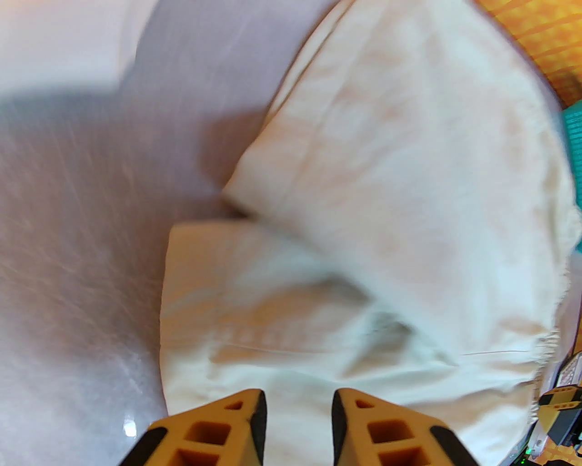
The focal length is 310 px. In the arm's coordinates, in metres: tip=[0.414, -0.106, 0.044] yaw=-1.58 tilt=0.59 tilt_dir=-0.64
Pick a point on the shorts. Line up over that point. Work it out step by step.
Shorts: at (387, 181)
Going straight down, the gripper lands at: (248, 352)
Offset right in the picture ≈ 0.072 m
Offset up in the picture ≈ 0.077 m
Picture right, in the arm's axes = (cos(yaw), sin(yaw)) = (cos(-1.58), sin(-1.58)) = (-0.009, -1.000)
Picture up, in the arm's axes = (-sin(yaw), cos(yaw)) = (1.000, -0.009)
Move = offset right * picture right + offset up * picture up = 0.072 * (-0.009, -1.000) + 0.077 * (1.000, -0.009) = (0.076, -0.073) m
New position = tip + move = (0.414, -0.106) + (0.076, -0.073) = (0.490, -0.179) m
Distance to move = sqrt(0.076^2 + (-0.073)^2) = 0.105 m
Lined up already (within 0.02 m)? 0.105 >= 0.02, so no
